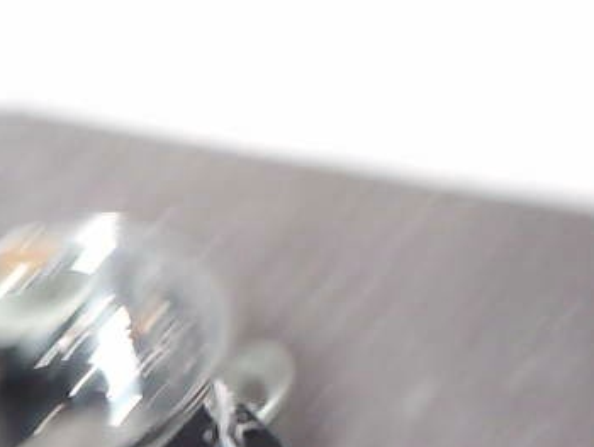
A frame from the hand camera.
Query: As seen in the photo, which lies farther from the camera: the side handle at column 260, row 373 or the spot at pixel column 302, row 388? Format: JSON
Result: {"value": "spot at pixel column 302, row 388"}
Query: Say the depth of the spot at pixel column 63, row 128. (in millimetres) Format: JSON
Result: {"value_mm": 1055}
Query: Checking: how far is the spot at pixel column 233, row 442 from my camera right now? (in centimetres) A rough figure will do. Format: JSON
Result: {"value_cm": 11}
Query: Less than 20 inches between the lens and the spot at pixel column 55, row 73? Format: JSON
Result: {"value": false}
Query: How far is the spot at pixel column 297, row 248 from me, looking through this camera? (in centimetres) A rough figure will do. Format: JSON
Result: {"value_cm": 77}
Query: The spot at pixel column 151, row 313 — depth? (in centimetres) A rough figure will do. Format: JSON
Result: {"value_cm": 52}
